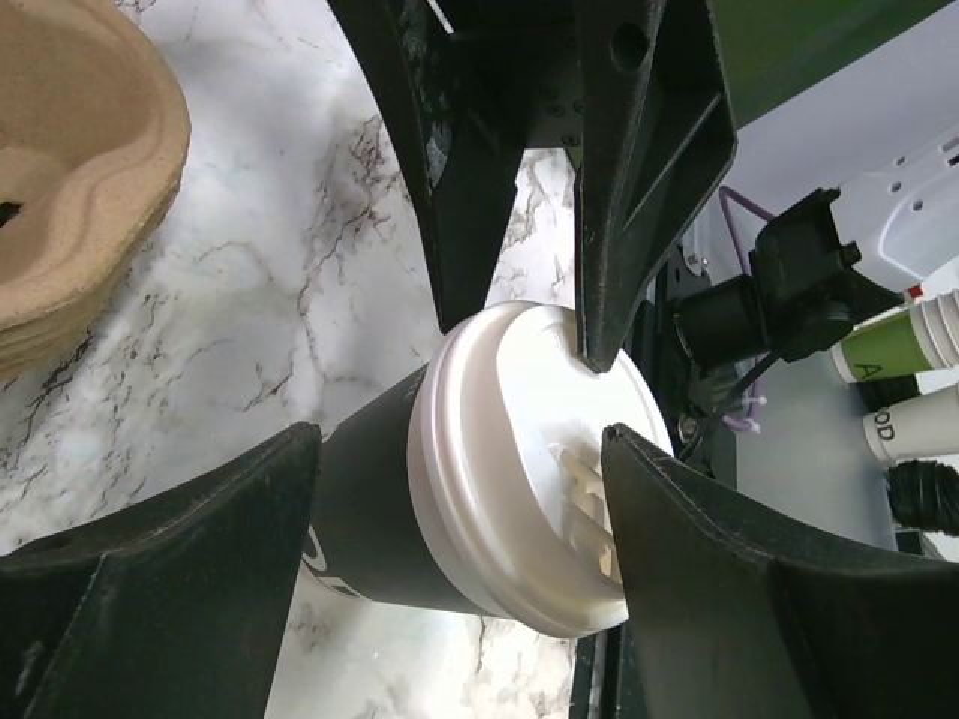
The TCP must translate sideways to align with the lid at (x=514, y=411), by 1.3 cm right.
